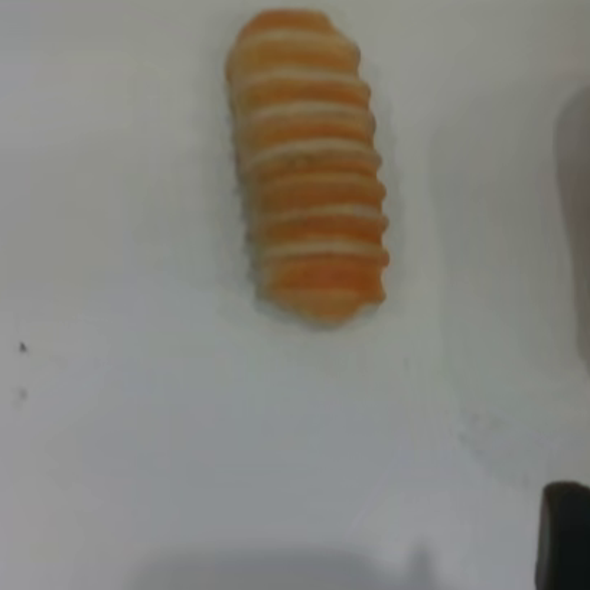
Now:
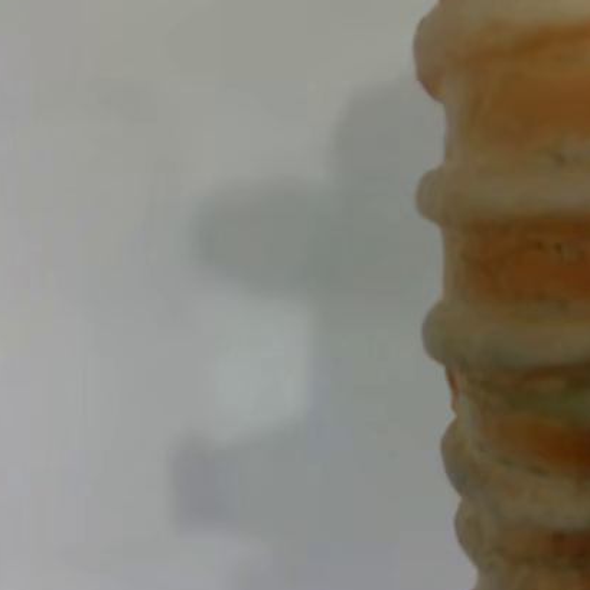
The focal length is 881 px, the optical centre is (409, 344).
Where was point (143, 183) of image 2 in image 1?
[170, 25]
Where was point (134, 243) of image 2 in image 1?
[165, 55]
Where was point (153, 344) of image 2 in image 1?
[175, 110]
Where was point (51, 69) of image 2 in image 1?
out of view
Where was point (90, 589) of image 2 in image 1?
[136, 243]
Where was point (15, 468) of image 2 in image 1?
[92, 173]
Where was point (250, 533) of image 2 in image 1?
[234, 215]
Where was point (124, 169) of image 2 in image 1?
[159, 17]
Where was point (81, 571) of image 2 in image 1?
[131, 233]
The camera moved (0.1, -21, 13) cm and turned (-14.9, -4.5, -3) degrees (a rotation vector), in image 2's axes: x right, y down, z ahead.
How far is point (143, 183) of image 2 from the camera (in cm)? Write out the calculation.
In image 1: (170, 25)
Lens distortion: small
Without the rotation = (170, 25) rotated by (14.9, 4.5, 3) degrees = (240, -271)
Parallax in y = -271 - 183 = -454 px
Pixels from centre = -271 - 344 = -615 px
Depth = (focal length × move down - pixels from centre × move ahead) / parallax = (881 × (-21) - (-615) × 13) / (-454) = (-18501 - (-7995)) / (-454) = -10506 / (-454) = 23.1 cm
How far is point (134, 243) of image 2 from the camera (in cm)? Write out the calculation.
In image 1: (165, 55)
Lens distortion: small
Without the rotation = (165, 55) rotated by (14.9, 4.5, 3) degrees = (235, -233)
Parallax in y = -233 - 243 = -476 px
Pixels from centre = -233 - 344 = -577 px
Depth = (focal length × move down - pixels from centre × move ahead) / parallax = (881 × (-21) - (-577) × 13) / (-476) = (-18501 - (-7501)) / (-476) = -11000 / (-476) = 23.1 cm
